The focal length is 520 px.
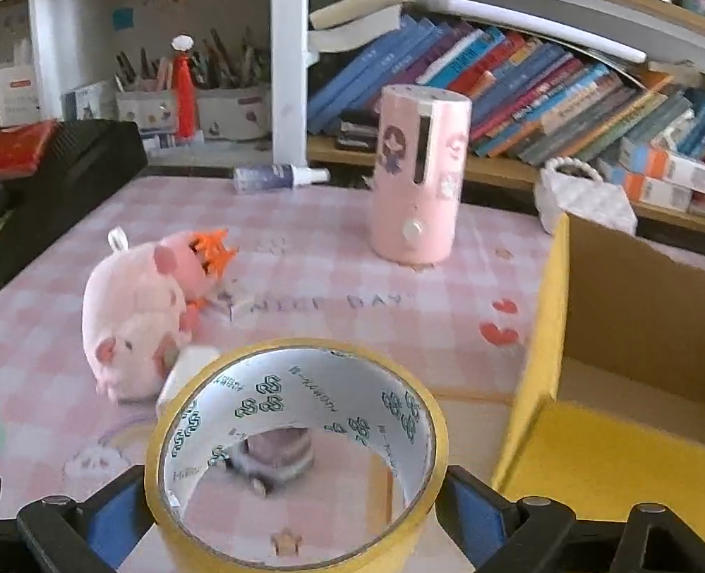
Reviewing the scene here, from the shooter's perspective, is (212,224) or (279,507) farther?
(212,224)

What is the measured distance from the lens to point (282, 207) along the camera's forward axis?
0.60 m

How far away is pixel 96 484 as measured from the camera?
0.26 meters

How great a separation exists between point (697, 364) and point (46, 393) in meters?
0.49

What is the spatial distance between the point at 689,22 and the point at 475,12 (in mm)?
298

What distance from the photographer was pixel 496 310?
453 millimetres

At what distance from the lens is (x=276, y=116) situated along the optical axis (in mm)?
636

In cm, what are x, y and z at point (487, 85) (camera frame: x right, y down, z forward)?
(18.5, -27.2, 66.0)

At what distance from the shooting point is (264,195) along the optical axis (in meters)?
0.63

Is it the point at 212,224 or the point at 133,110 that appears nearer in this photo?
the point at 212,224

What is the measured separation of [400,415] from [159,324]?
0.21 m

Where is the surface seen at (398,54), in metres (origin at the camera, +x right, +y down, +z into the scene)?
(0.068, -0.314, 0.665)

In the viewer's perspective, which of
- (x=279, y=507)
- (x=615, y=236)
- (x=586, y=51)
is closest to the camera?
(x=279, y=507)

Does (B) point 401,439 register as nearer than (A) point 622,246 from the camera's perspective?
Yes

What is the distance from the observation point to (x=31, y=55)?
2.310 feet

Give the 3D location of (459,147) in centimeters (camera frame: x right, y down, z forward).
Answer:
(9.8, -12.5, 45.9)

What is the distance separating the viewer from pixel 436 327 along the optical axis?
42.2 cm

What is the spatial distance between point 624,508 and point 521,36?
24.87 inches

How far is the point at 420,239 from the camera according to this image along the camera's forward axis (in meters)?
0.49

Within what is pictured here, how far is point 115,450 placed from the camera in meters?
0.28

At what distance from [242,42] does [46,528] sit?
0.88m

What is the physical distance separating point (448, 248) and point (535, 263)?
0.10m

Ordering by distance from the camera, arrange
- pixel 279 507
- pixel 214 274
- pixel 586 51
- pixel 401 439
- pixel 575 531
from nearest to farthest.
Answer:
1. pixel 575 531
2. pixel 401 439
3. pixel 279 507
4. pixel 214 274
5. pixel 586 51
